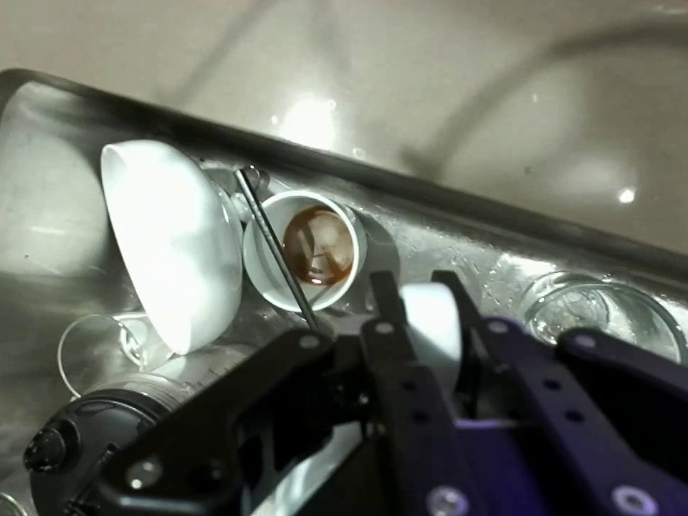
For point <645, 490> and point <34, 266>, which is farther from the camera? Return JSON.
Answer: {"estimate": "point <34, 266>"}
Calculate the distance from the sink near <21, 293> to point <19, 254>. Measure in centimetres. Return JSON.
Answer: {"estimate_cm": 3.3}
Point <49, 294> vs point <27, 37>: how much deeper into the scene is the first? Measure in centimetres. Return JSON.
Answer: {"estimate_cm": 12.7}
The sink near <21, 293> is how far from the camera? Measure in centimetres. Return JSON.
Answer: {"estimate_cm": 37.7}
Is point <585, 53> at less than 10 cm from the camera? Return JSON.
Answer: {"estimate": false}
What depth does the camera see point <422, 425> at? Measure in centimetres. Return JSON.
Answer: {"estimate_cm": 8.7}
I'd like the distance from the camera to point <19, 254>. Measure in centimetres. Return JSON.
Answer: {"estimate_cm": 36.4}
What's the 3D distance point <422, 425> to point <645, 490>? Measure in centimetres. Return JSON.
Answer: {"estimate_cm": 3.1}
